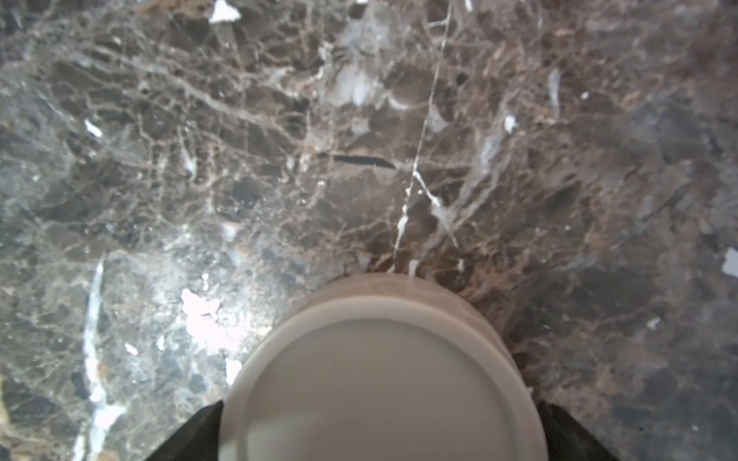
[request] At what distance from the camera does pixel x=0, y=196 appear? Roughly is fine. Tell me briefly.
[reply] Looks like 4 inches.
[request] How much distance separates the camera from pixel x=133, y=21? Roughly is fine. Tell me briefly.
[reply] 4 inches or so.
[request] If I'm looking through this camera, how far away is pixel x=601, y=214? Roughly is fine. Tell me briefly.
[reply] The camera is 4 inches from pixel x=601, y=214.
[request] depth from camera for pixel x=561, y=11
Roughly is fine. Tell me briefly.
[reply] Its depth is about 3 inches.
